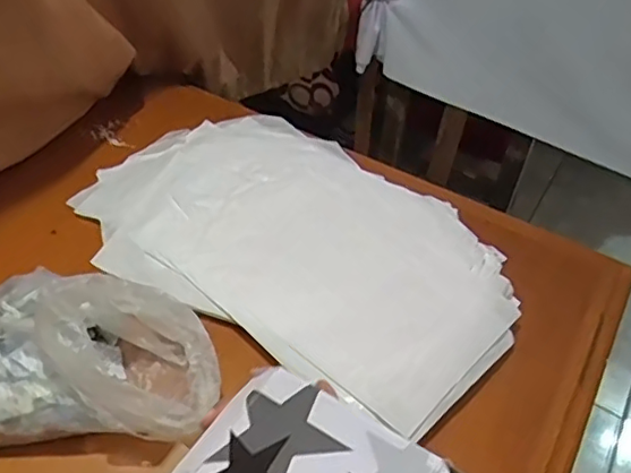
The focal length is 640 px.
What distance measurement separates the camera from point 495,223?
0.860 meters

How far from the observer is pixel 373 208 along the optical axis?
802 mm

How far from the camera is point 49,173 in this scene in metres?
0.857

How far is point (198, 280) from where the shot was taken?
709 millimetres

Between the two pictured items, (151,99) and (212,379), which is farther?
(151,99)

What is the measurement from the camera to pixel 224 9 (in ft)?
3.538

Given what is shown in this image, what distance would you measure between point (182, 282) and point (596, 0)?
643 mm

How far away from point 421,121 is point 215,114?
0.894m

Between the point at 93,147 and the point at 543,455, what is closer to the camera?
the point at 543,455

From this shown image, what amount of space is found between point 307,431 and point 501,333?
1.396ft

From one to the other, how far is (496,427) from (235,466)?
413 millimetres

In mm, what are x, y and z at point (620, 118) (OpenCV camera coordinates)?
(485, -188, 1029)

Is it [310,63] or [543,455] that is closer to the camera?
[543,455]

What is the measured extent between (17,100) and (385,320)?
0.517 metres

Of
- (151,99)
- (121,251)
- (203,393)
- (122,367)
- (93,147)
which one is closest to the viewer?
(203,393)

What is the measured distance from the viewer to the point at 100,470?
563 millimetres

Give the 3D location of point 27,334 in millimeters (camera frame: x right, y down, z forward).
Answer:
(-266, 91, 586)

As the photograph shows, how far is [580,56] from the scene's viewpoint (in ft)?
3.115

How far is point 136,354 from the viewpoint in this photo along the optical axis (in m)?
0.644

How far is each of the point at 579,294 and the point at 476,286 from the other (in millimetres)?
126

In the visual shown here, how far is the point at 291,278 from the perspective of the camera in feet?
2.325

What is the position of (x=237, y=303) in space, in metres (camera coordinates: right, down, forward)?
(-0.084, 0.073, 0.689)

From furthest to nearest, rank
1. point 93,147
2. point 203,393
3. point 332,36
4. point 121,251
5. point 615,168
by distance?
point 332,36 > point 615,168 > point 93,147 > point 121,251 > point 203,393
